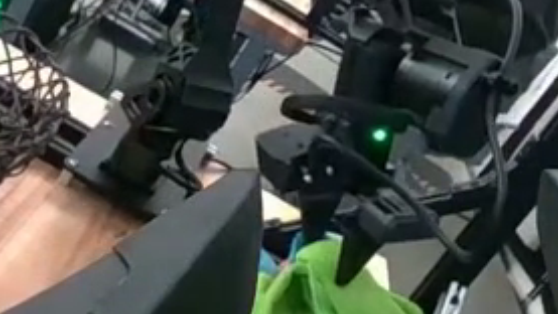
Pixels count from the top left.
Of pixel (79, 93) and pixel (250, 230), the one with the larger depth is pixel (79, 93).
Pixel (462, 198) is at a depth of 69.7 centimetres.
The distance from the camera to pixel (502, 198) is 66.9 centimetres.
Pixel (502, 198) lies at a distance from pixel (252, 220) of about 62.0 centimetres.
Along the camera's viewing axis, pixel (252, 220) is 9.8 centimetres out.
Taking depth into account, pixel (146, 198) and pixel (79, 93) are 21.0 centimetres apart.
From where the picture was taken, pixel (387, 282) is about 82.5 centimetres away.
